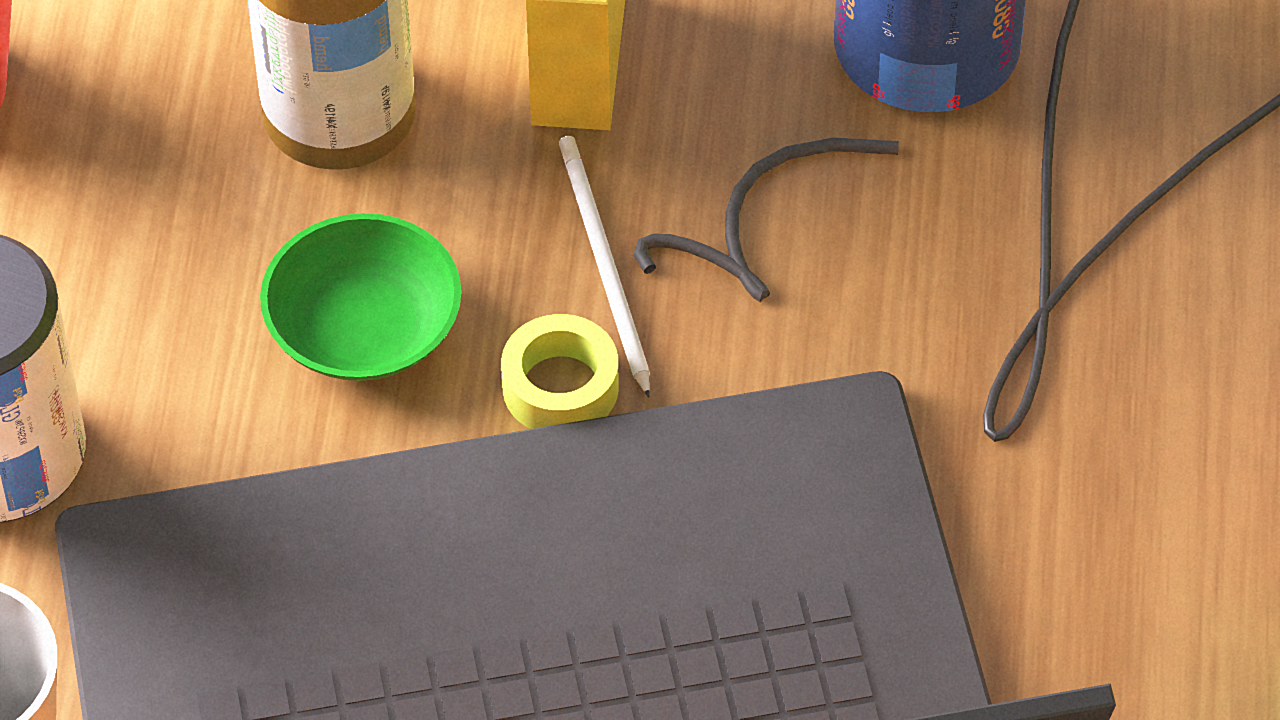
<question>Where along the depth axis is the bowl @ column 360, row 296, counting from the camera?</question>
<answer>6.2ft</answer>
<question>i need the depth for the pen @ column 605, row 262</question>
<answer>6.2ft</answer>
<question>How far is the pen @ column 605, row 262 from the bowl @ column 360, row 296?</question>
<answer>0.3ft</answer>
<question>Compute the depth of pixel column 1181, row 28 in camera coordinates.</question>
<answer>6.5ft</answer>
<question>How much distance separates the camera from pixel column 1083, row 577?</question>
<answer>5.9ft</answer>
<question>Please tell me the depth of pixel column 407, row 394 as seen from the camera.</question>
<answer>6.1ft</answer>
<question>Quick check: how far is pixel column 407, row 394 from pixel column 1181, row 28?</question>
<answer>1.3ft</answer>
<question>I want to know how far pixel column 1086, row 262 is from the camera.</question>
<answer>6.2ft</answer>
